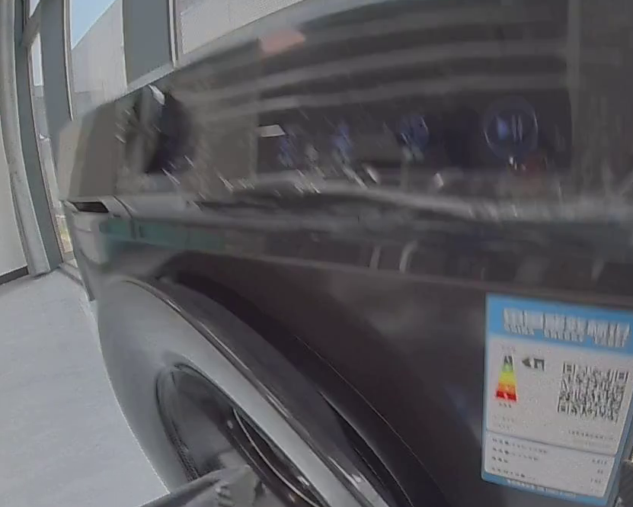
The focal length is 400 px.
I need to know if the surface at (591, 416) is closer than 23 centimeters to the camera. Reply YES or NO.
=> YES
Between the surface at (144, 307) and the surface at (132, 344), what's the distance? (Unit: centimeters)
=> about 11.1 centimeters
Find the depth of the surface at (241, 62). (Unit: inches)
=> about 8.4 inches
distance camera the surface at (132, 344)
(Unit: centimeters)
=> about 38.2 centimeters
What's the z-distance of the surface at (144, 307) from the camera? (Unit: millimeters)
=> about 296 millimeters
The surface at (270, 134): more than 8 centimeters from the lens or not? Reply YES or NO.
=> YES
